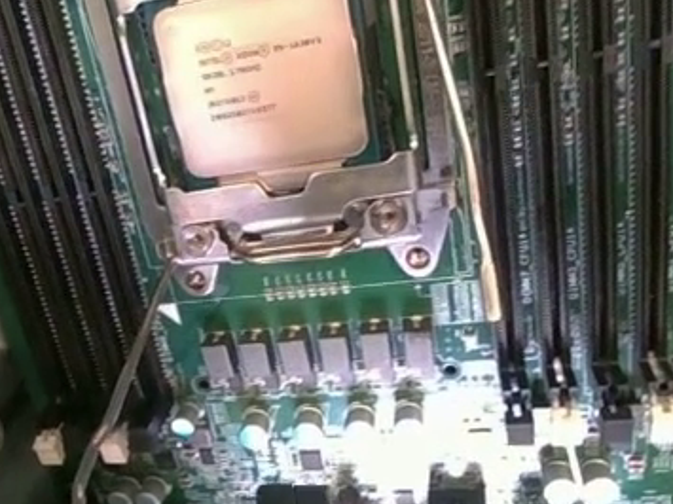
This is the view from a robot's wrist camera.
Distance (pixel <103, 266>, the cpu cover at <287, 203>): 0.05 m.
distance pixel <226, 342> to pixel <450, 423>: 0.06 m.
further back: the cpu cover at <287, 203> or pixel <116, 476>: Pixel <116, 476>.
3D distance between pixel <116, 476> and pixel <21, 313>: 0.06 m.
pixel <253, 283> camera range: 0.19 m.
